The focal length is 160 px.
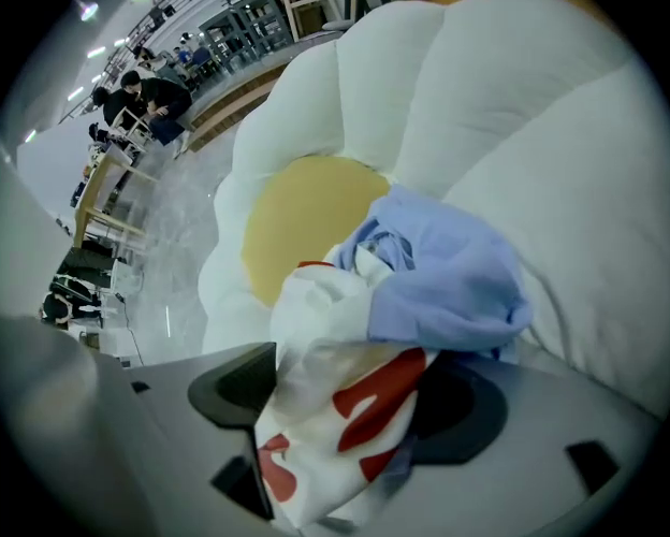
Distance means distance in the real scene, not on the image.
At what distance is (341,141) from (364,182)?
11.3 cm

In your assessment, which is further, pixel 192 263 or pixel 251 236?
pixel 192 263

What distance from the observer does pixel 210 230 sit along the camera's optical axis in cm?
67.9

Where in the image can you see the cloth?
[423, 273]

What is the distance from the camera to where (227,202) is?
0.379m

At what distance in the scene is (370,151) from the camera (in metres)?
0.270

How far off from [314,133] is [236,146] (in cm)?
23.9

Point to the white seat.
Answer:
[347,89]

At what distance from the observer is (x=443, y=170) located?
0.153 metres

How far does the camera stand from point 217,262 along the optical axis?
1.197ft

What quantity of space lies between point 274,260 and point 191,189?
1.145 meters

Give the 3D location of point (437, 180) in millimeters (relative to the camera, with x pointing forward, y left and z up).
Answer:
(171, -132, 112)

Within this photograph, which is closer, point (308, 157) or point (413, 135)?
point (413, 135)

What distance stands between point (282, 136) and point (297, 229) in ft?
0.744

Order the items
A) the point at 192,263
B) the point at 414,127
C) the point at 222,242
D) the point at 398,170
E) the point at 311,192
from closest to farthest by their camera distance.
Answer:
the point at 414,127 < the point at 398,170 < the point at 311,192 < the point at 222,242 < the point at 192,263

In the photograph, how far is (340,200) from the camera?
299 mm

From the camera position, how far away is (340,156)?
315mm

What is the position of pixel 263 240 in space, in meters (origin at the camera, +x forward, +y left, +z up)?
(0.330, 0.156, 0.062)

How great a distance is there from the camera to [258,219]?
13.67 inches
